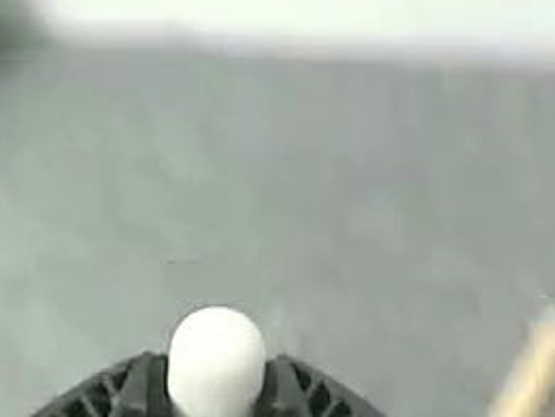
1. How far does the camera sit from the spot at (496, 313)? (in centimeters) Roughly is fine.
40cm.
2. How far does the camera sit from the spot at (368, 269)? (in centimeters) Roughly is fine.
44cm.
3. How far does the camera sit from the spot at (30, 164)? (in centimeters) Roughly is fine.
54cm.
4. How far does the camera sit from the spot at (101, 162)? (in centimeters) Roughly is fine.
53cm.
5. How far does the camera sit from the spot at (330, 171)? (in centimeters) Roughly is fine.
49cm.
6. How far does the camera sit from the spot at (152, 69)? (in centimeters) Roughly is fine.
59cm.
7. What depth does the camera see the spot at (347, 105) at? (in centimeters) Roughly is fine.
53cm.
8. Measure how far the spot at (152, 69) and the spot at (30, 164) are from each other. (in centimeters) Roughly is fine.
10cm.
